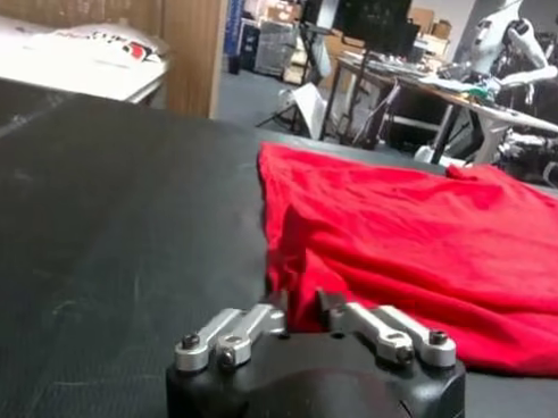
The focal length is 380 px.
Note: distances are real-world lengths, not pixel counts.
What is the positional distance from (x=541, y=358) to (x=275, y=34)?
642.4cm

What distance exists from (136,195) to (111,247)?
77 mm

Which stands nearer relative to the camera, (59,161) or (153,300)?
(153,300)

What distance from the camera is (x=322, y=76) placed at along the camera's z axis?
379.9cm

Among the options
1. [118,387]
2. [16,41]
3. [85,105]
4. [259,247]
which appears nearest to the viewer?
[118,387]

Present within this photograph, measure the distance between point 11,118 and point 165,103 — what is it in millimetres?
745

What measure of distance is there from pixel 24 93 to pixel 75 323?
1.375 feet

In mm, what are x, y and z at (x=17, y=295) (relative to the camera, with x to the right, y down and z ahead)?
(-143, 47, 205)

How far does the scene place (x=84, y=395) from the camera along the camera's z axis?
0.166 metres

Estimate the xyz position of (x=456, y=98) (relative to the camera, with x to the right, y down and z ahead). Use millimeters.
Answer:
(838, -522, 1732)

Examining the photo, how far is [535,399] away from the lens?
21.9 centimetres

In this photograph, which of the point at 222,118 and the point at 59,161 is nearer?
the point at 59,161

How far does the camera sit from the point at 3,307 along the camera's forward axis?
198mm

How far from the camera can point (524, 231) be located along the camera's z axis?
1.332ft

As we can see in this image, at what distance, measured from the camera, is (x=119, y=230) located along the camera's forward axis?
0.913 ft

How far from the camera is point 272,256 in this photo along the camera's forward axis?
286 mm

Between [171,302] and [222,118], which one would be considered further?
[222,118]

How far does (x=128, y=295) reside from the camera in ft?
0.734

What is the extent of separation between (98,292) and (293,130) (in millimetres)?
3372

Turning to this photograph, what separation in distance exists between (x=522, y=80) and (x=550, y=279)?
2.657m

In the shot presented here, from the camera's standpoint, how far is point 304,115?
3.156m

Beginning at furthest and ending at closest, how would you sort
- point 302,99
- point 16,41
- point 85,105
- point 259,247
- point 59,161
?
1. point 302,99
2. point 16,41
3. point 85,105
4. point 59,161
5. point 259,247

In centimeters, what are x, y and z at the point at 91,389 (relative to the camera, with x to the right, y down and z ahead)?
(-8.5, 8.1, 16.9)
